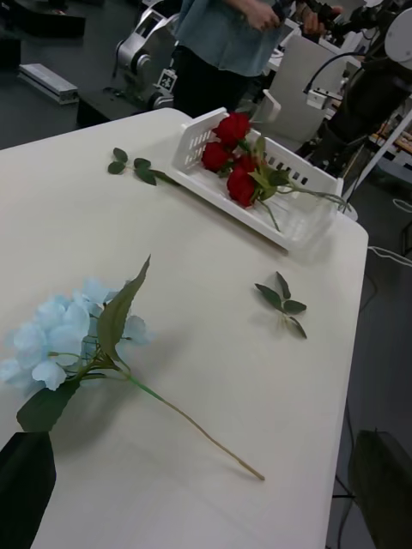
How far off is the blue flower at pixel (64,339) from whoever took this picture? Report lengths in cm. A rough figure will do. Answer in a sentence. The blue flower at pixel (64,339) appears at a camera distance of 29cm.
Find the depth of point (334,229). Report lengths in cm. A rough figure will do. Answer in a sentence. Measured from the camera, point (334,229) is 91cm away.
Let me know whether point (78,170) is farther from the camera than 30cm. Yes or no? Yes.
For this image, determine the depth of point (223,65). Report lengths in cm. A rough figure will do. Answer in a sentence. In camera coordinates, point (223,65) has a depth of 122cm.
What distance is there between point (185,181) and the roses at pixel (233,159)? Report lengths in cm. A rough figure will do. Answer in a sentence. The Euclidean distance from point (185,181) to the roses at pixel (233,159) measures 17cm.
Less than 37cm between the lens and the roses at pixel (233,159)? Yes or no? No.
